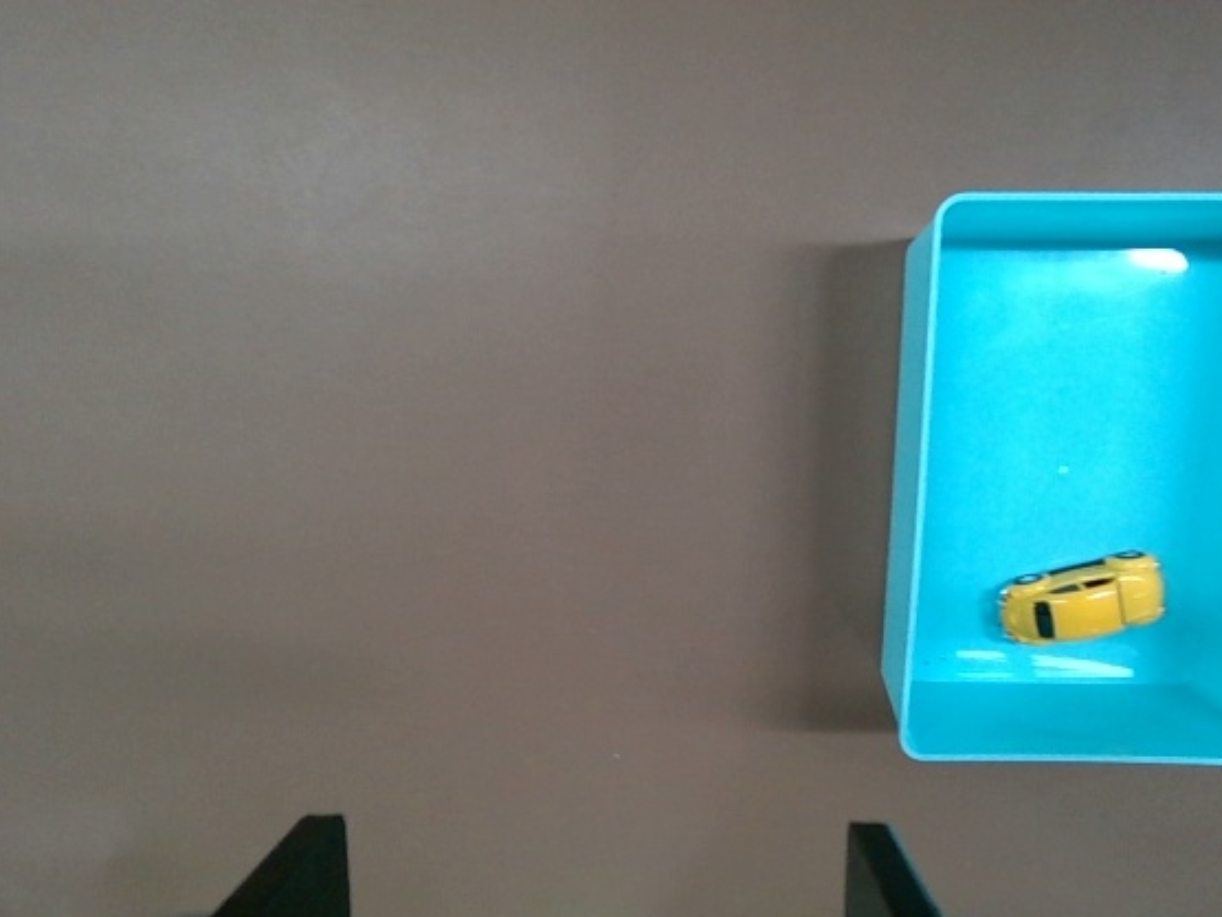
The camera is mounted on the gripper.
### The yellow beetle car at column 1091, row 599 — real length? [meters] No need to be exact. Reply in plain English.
The length of the yellow beetle car at column 1091, row 599 is about 0.10 meters.

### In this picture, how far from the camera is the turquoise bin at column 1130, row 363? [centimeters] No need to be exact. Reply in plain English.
Relative to the camera, the turquoise bin at column 1130, row 363 sits at a depth of 55 centimeters.

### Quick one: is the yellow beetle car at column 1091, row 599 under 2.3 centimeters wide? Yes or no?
No.

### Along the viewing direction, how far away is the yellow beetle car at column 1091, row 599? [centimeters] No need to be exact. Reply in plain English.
The yellow beetle car at column 1091, row 599 sits 54 centimeters from the camera.

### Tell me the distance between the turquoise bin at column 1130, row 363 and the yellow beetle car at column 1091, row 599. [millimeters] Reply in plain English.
From the turquoise bin at column 1130, row 363 to the yellow beetle car at column 1091, row 599 it is 154 millimeters.

